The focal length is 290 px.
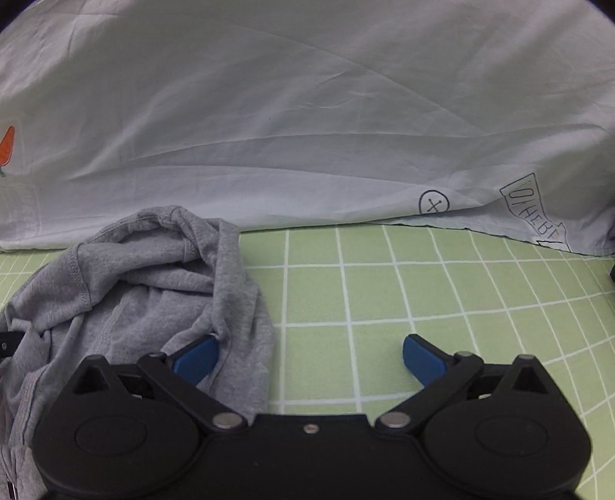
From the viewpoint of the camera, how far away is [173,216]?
6.84 inches

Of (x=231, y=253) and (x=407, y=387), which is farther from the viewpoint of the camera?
(x=231, y=253)

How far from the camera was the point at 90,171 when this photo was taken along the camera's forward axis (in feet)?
0.666

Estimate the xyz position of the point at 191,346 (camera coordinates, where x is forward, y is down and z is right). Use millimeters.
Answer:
(104, 32, -49)

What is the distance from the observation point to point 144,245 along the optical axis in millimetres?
170

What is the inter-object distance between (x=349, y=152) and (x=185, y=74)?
0.475ft

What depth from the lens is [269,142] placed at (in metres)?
0.209

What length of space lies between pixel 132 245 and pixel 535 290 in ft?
0.997

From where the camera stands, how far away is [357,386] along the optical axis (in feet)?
0.454

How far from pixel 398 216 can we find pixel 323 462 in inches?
8.26

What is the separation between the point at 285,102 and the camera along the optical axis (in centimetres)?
18.9

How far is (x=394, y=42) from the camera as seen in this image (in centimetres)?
14.7

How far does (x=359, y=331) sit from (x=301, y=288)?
0.047 m

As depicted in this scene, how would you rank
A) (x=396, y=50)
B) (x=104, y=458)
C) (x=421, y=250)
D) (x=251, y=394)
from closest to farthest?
(x=104, y=458) < (x=251, y=394) < (x=396, y=50) < (x=421, y=250)

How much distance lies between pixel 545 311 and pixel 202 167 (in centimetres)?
30.0

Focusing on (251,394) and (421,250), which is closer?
(251,394)

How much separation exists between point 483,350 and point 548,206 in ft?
0.592

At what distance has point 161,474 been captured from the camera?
36 mm

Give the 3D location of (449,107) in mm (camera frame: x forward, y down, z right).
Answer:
(174, -120, 102)

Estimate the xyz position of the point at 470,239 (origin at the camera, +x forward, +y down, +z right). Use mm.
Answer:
(216, -23, 132)

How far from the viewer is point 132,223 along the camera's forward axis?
174 mm

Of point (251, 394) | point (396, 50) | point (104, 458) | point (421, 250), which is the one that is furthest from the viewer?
point (421, 250)

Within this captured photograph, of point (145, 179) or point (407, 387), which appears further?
point (145, 179)
